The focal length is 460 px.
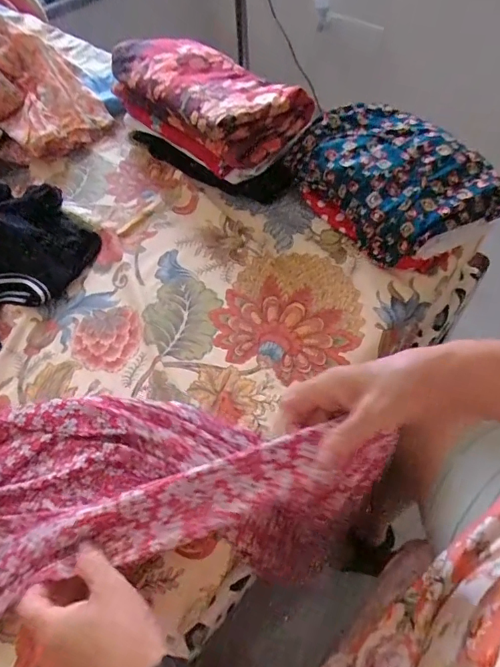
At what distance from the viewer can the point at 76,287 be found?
2.005 ft

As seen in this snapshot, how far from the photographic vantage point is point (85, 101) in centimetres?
79.2

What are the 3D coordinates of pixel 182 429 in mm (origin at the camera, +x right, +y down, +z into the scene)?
(-71, 100, 478)

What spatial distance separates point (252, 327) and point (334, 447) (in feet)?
0.777

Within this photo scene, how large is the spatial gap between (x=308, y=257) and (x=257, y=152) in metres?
0.157

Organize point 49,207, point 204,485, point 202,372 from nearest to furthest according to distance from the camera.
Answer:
point 204,485 < point 202,372 < point 49,207

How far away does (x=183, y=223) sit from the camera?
673 millimetres

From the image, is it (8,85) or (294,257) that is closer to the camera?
(294,257)

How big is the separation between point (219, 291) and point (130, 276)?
4.78 inches

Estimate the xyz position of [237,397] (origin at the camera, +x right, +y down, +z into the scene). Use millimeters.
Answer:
(-14, 71, 511)

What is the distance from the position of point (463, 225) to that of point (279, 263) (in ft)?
0.738

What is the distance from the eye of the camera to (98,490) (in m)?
0.455

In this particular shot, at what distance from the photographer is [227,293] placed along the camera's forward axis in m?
0.595

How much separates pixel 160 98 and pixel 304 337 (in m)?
0.408

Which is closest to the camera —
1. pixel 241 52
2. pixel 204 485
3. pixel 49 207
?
pixel 204 485

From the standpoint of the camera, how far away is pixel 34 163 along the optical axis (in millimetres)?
753

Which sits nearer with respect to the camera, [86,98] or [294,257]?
[294,257]

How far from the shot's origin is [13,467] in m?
0.467

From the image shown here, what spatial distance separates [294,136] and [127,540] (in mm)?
545

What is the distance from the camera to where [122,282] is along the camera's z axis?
23.99 inches

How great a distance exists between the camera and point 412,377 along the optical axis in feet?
1.164

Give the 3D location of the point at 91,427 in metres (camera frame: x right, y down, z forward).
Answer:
(-0.167, 0.098, 0.479)

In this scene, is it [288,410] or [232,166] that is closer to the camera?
[288,410]
